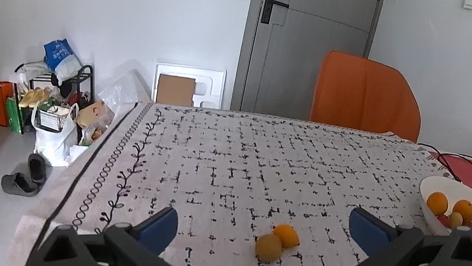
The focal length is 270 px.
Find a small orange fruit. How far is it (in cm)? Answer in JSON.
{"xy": [286, 235], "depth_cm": 26.0}
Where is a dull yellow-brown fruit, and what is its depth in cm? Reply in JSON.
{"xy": [269, 247], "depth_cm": 23.8}
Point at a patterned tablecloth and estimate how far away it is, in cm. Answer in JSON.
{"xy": [231, 165], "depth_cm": 37.5}
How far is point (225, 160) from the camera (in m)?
0.38
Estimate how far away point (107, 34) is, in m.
1.44
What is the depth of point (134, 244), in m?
0.08
